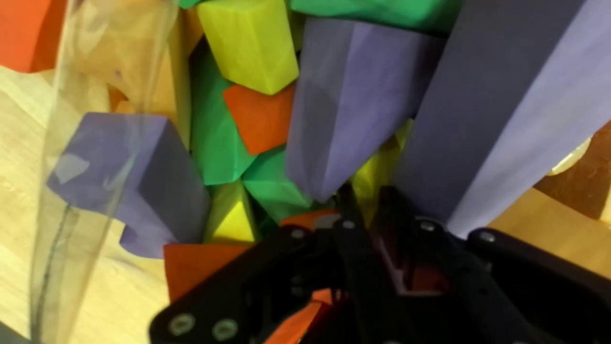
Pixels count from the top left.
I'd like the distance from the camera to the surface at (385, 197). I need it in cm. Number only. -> 16
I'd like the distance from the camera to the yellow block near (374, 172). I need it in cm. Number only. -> 16
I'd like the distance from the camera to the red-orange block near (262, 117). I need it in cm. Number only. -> 15
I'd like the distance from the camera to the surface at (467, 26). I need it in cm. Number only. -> 10
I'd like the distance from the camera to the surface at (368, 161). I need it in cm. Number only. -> 15
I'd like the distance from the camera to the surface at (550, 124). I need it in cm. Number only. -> 10
